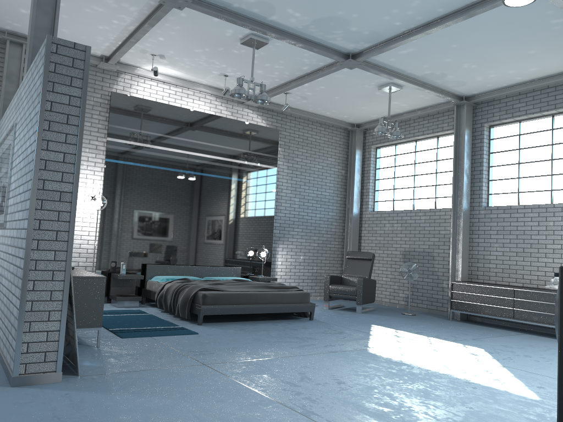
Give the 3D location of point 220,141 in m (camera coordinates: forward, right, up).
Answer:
(9.23, -1.16, 1.32)

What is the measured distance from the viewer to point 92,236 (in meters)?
7.99

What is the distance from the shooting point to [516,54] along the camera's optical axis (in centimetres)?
693

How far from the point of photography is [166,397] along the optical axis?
10.9 feet

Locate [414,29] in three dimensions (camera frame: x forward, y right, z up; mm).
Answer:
(6319, 1721, 2348)

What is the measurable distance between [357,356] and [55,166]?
3338 mm

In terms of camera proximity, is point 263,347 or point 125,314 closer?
point 263,347

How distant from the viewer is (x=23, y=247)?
3548mm

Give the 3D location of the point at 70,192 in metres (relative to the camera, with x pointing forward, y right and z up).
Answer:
(3.60, -1.56, 0.14)

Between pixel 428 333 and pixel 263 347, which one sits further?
pixel 428 333

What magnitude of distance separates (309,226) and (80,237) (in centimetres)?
470

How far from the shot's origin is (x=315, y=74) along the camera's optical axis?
801 centimetres

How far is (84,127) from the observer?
26.2ft

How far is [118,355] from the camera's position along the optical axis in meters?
4.44

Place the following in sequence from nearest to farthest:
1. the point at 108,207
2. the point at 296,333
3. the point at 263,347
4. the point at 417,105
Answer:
the point at 263,347 < the point at 296,333 < the point at 108,207 < the point at 417,105

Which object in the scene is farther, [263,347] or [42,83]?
[263,347]

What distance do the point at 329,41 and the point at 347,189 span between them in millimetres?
4751

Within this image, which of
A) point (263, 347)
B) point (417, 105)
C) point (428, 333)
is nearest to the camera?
point (263, 347)

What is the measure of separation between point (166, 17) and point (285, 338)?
439cm

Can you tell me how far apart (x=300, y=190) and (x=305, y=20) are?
4658 mm

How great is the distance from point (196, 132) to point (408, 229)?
15.2ft

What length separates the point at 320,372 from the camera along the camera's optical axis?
14.0 feet

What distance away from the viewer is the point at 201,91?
9202mm
